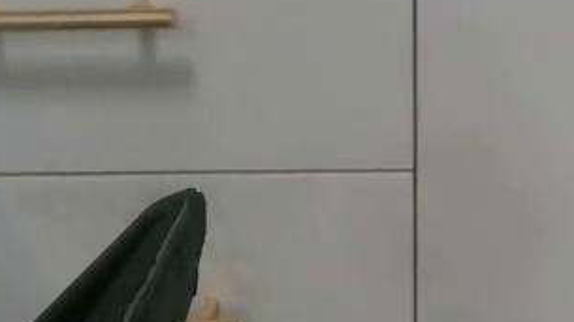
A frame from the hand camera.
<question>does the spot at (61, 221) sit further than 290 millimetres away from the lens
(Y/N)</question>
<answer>Y</answer>
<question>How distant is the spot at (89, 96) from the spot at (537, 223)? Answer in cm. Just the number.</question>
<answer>30.2</answer>
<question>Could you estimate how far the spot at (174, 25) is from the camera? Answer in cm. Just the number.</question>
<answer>36.5</answer>
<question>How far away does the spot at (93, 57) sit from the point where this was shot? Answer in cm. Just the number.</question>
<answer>39.0</answer>
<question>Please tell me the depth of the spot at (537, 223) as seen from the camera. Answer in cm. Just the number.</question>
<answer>40.5</answer>
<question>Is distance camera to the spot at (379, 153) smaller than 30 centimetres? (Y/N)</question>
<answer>N</answer>
